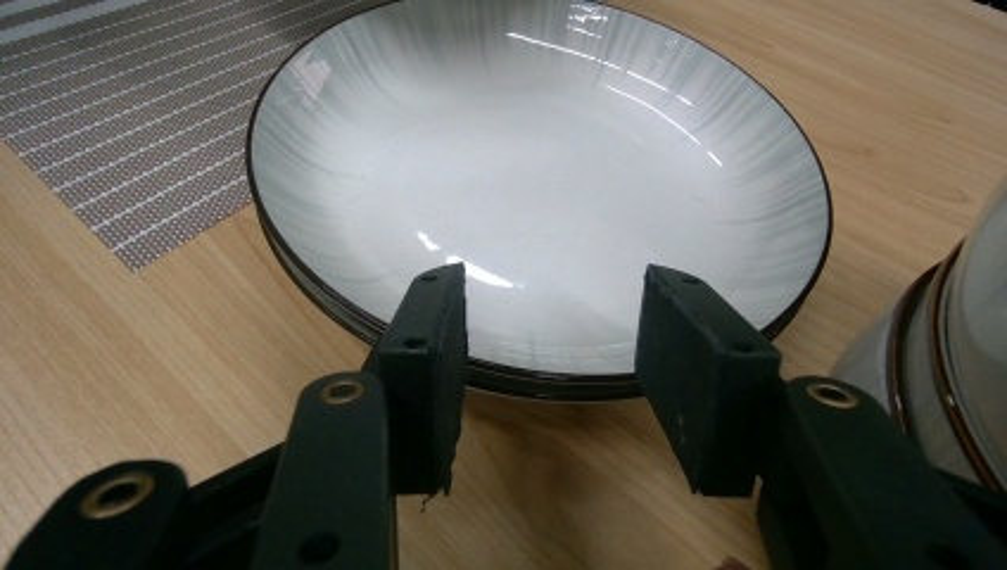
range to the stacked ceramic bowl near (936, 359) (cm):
8.1
